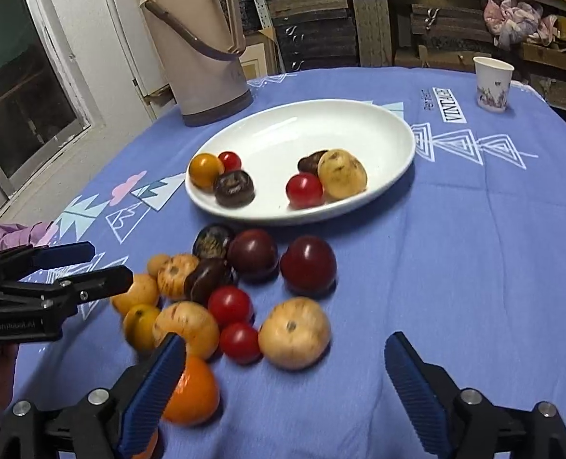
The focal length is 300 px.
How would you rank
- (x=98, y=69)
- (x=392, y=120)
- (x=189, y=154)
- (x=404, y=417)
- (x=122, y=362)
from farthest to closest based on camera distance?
(x=98, y=69) → (x=189, y=154) → (x=392, y=120) → (x=122, y=362) → (x=404, y=417)

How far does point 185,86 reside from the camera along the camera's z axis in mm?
515

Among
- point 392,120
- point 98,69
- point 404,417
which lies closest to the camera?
point 404,417

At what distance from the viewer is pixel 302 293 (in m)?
0.217

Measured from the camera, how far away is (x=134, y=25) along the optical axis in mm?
1222

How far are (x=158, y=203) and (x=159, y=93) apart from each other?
4.766ft

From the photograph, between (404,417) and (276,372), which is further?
(276,372)

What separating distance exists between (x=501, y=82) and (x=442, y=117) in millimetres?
132

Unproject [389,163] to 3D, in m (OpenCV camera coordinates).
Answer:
(0.111, -0.072, 0.293)

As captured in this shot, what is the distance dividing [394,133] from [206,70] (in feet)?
1.230

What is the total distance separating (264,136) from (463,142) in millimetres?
270

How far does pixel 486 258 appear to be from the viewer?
195 millimetres

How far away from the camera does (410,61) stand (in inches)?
44.86

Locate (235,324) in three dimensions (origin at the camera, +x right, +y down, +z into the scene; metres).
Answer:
(-0.031, 0.062, 0.185)

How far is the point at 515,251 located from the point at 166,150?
1.788 feet

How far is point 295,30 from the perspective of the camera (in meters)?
1.233

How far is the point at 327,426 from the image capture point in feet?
0.464

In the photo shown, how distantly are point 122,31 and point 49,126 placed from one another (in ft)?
2.099

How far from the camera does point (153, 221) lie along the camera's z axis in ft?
1.126

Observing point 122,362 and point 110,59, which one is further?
point 110,59

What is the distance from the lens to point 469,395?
0.064 meters

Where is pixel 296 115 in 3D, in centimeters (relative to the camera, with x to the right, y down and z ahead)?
(1.9, -16.6, 41.1)
